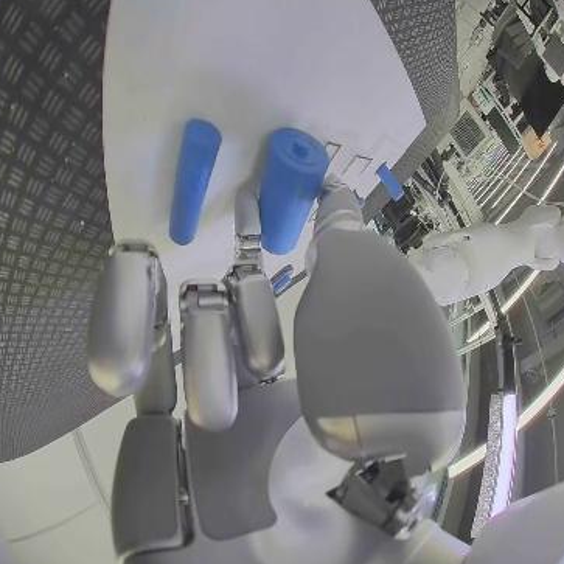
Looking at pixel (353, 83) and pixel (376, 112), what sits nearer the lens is pixel (353, 83).
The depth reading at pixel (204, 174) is 0.072 meters.
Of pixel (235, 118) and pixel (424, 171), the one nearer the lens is pixel (235, 118).
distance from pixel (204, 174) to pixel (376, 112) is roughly 0.151 meters
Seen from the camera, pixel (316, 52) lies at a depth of 0.071 meters.
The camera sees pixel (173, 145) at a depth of 0.070 meters.
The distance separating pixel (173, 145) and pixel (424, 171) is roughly 0.884 meters.
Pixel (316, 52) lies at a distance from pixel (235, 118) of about 0.045 meters.
